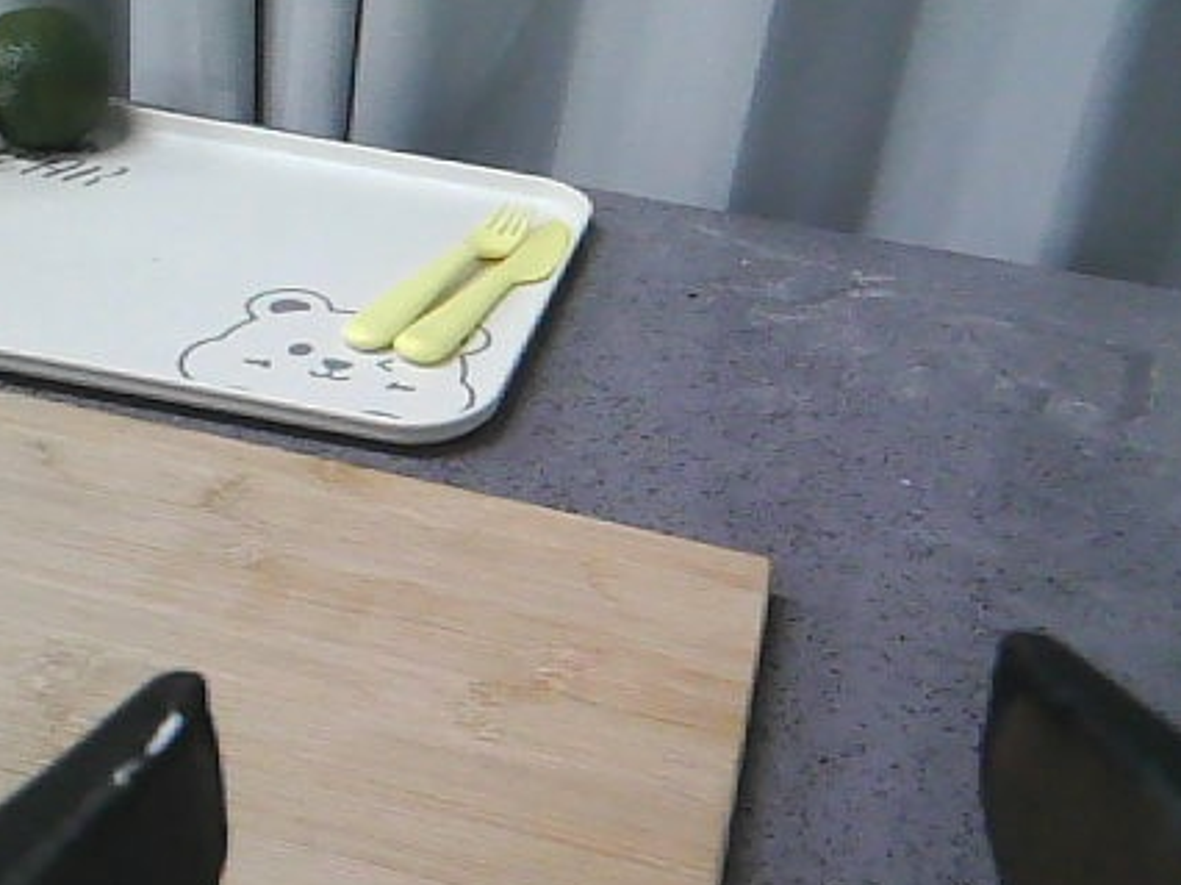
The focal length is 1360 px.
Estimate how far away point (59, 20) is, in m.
0.68
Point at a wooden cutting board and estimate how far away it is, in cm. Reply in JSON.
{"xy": [480, 703], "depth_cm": 35.8}
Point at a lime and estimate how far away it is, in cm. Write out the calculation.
Location: (37, 67)
Endpoints: (37, 6), (37, 148)
Size in the image = 148 - 6 = 142 px
Physical size: about 6.9 cm
Distance = focal length * physical size / size in the image = 1360 * 6.9 / 142 = 66.1 cm
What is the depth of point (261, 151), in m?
0.73
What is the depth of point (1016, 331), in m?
0.64
